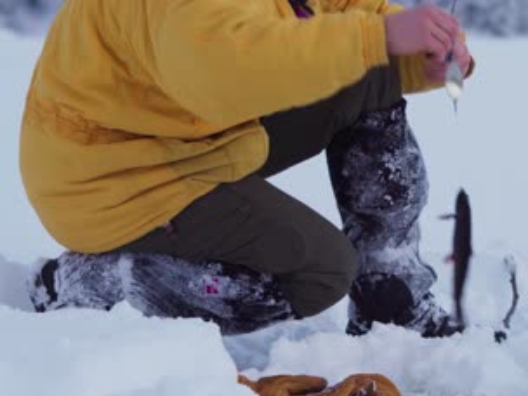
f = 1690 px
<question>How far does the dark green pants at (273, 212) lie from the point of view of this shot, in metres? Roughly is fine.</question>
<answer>3.33 metres.</answer>
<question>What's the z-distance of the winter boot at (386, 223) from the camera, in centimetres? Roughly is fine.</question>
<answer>356 centimetres.</answer>
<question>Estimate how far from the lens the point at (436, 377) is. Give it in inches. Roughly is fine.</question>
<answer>126 inches.</answer>
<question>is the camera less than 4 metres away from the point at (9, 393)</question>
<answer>Yes.</answer>
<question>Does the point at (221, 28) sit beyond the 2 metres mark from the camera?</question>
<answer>Yes.</answer>
